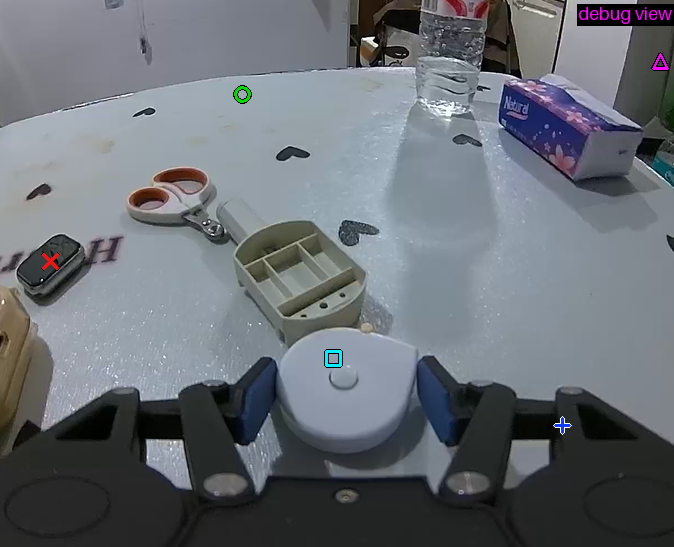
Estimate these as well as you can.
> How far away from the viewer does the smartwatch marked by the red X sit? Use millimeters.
Around 210 mm.
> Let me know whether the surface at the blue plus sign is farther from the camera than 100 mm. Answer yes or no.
No.
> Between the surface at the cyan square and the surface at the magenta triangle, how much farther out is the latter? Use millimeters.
Around 946 mm.
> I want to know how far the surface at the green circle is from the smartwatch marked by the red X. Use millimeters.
Around 316 mm.
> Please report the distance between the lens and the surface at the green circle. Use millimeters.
Around 444 mm.
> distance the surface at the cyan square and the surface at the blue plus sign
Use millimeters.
Around 101 mm.
